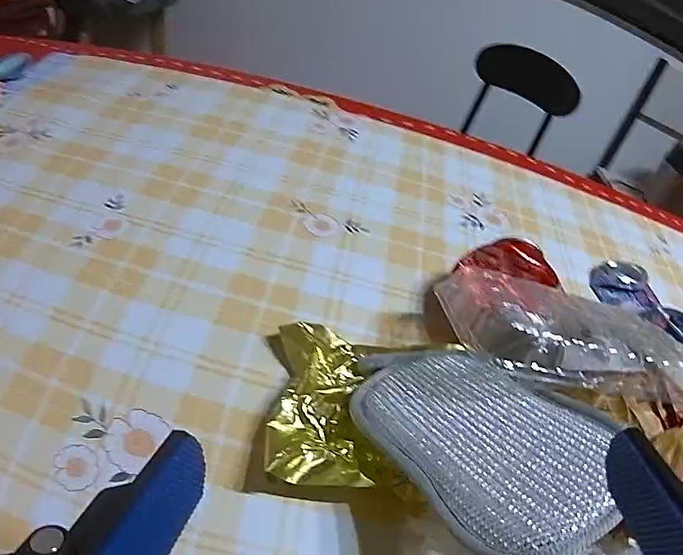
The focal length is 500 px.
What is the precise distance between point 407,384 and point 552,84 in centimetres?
94.7

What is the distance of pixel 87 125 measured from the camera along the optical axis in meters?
0.443

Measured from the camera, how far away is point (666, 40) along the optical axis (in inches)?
46.01

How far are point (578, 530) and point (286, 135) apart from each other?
44.5 centimetres

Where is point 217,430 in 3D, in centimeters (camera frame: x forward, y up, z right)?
(26.3, -8.3, -7.0)

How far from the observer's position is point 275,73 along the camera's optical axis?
129.9 cm

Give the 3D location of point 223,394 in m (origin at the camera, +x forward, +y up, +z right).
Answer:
(0.280, -0.067, -0.069)

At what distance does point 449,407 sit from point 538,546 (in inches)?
3.67

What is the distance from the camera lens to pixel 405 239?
0.422 meters

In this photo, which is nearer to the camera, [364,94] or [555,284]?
[555,284]

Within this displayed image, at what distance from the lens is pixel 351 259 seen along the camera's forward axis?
15.30 inches

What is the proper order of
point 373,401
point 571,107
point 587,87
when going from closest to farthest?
point 373,401 < point 571,107 < point 587,87

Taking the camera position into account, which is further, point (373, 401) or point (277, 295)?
point (277, 295)

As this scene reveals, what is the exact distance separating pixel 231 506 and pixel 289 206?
0.255m

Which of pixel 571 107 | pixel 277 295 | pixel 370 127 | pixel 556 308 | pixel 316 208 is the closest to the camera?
pixel 556 308

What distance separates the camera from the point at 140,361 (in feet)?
0.922

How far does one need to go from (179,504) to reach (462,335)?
8.83 inches

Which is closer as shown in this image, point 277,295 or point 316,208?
point 277,295

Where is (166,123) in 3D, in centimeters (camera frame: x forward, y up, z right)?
(47.2, 15.5, -18.1)

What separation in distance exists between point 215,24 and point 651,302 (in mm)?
1225

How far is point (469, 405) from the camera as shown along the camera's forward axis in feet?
0.799

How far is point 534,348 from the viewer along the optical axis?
0.864ft

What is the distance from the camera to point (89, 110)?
0.461 metres
